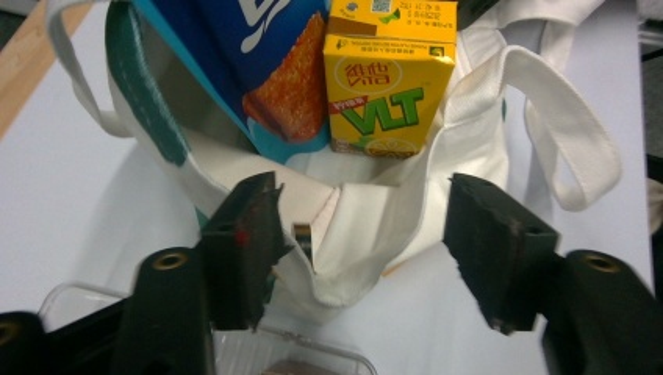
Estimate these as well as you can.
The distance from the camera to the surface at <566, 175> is 23.1 cm.
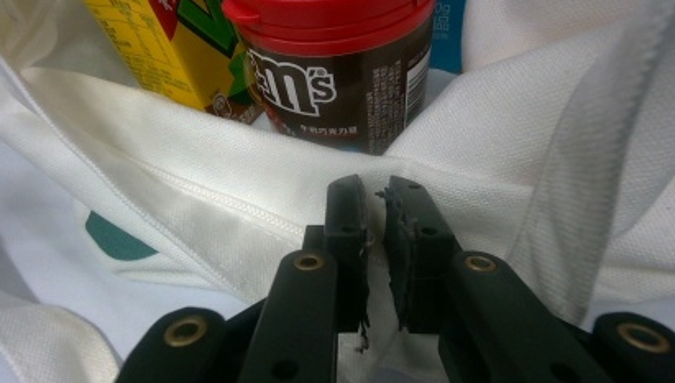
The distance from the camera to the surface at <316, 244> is 7.7 cm.
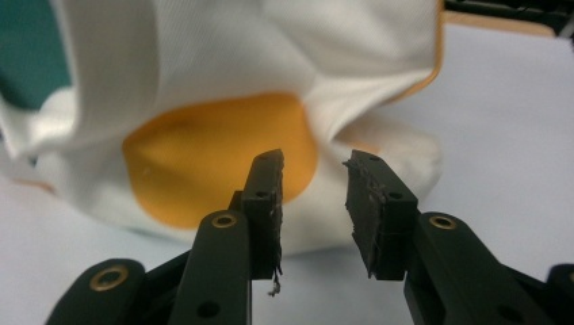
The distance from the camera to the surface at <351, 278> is 15.9 cm.
